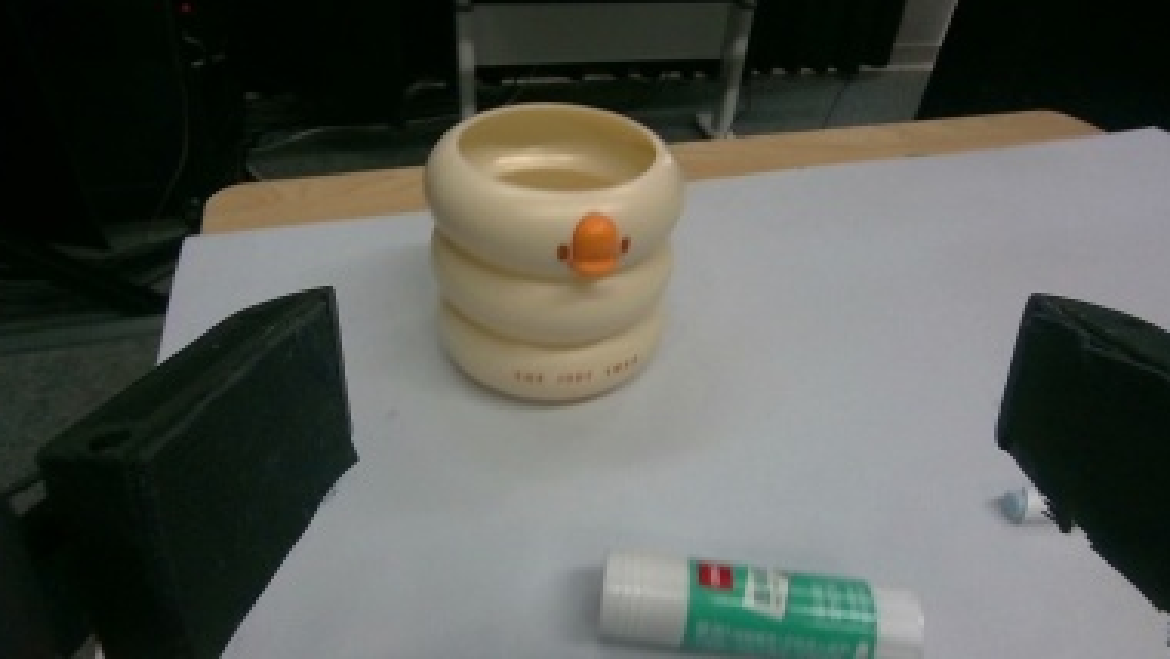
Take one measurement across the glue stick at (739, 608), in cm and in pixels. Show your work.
Real size ≈ 9.7 cm
Edge pixels: (600, 596), (922, 625)
Size in the image = √((922 − 600)² + (625 − 596)²) = 323 px
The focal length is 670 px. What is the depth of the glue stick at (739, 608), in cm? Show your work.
Depth = focal length × real size ÷ size in the image = 670 × 9.7 ÷ 323 = 20.1 cm
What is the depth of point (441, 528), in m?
0.24
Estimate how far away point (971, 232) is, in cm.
43.5
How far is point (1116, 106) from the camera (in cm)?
106.3
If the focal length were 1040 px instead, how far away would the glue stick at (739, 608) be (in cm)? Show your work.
Depth = focal length × real size ÷ size in the image = 1040 × 9.7 ÷ 323 = 31.2 cm
